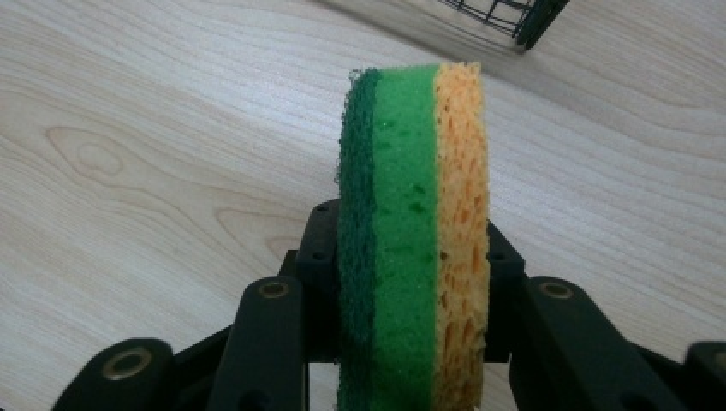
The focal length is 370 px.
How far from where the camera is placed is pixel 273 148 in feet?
0.563

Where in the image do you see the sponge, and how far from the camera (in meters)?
[415,232], 0.061 meters

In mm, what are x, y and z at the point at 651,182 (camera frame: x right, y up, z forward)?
(120, 9, 153)

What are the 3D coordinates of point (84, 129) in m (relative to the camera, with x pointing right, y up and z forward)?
(-0.137, 0.037, 0.182)

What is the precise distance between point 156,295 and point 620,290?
207 millimetres

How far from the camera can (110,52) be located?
7.16 inches

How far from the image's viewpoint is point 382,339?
6.3 centimetres

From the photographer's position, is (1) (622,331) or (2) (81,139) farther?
(2) (81,139)

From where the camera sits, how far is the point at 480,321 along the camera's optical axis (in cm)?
6.2

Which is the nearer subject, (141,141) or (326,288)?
(326,288)

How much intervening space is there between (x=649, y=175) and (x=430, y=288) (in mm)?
145

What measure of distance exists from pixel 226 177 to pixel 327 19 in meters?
0.087

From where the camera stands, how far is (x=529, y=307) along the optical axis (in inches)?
2.72

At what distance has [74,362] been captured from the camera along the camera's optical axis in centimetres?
17.9

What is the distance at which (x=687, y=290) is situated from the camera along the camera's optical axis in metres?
0.151

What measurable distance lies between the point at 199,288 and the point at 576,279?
167 millimetres

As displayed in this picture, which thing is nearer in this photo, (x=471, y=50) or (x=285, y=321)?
(x=285, y=321)

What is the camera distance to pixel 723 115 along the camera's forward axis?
0.496ft
